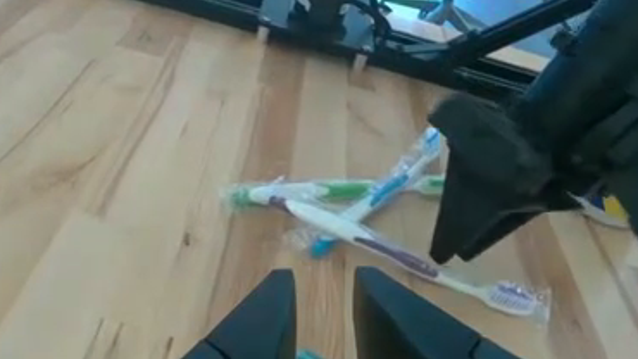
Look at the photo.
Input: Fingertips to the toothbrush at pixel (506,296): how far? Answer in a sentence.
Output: The Euclidean distance from the gripper fingertips to the toothbrush at pixel (506,296) is 12in.
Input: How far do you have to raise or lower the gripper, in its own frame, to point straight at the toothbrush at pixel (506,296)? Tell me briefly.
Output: Go 6in down.
